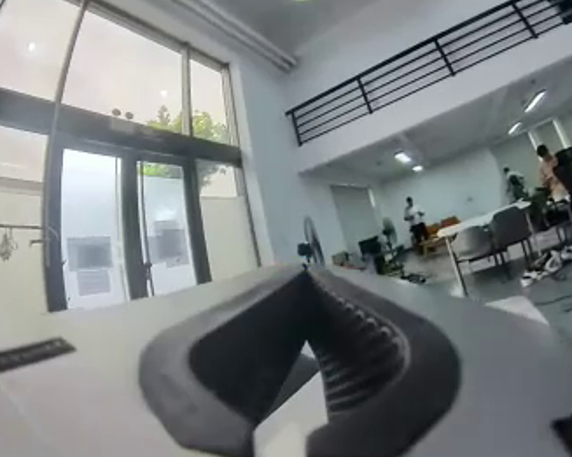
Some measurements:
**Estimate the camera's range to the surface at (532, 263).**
2.31 m

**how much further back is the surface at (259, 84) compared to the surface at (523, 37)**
2.05 m

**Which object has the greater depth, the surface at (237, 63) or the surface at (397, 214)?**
The surface at (397, 214)

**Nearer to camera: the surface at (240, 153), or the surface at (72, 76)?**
The surface at (72, 76)

